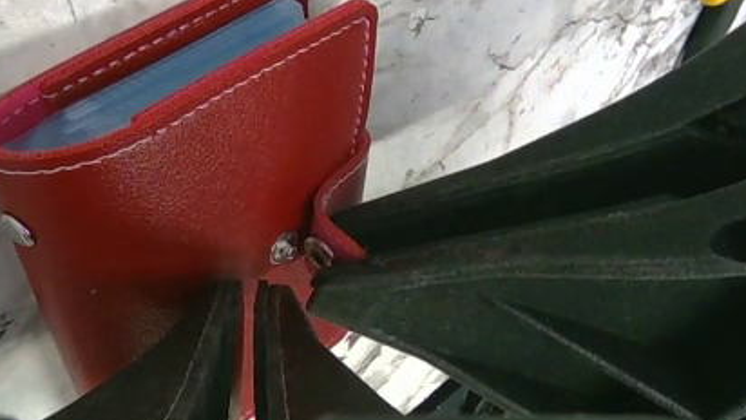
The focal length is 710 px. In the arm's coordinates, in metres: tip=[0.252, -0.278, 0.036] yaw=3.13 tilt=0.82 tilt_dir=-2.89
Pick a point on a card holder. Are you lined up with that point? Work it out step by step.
Card holder: at (187, 192)
Going straight down, the gripper lands at: (247, 298)
Gap right in the picture ≈ -0.010 m
Gap up in the picture ≈ 0.033 m
Picture right, in the arm's axes = (cos(yaw), sin(yaw)) = (cos(3.13), sin(3.13)) = (-1.000, 0.012)
Picture up, in the arm's axes = (-sin(yaw), cos(yaw)) = (-0.012, -1.000)
Move = gap right × picture right + gap up × picture up = -0.010 × (-1.000, 0.012) + 0.033 × (-0.012, -1.000) = (0.010, -0.033) m
New position = tip + move = (0.252, -0.278) + (0.010, -0.033) = (0.262, -0.311) m
Length of the move = √(0.010² + (-0.033)²) = 0.034 m
Lined up (within 0.02 m)? 0.034 ≥ 0.02, so no
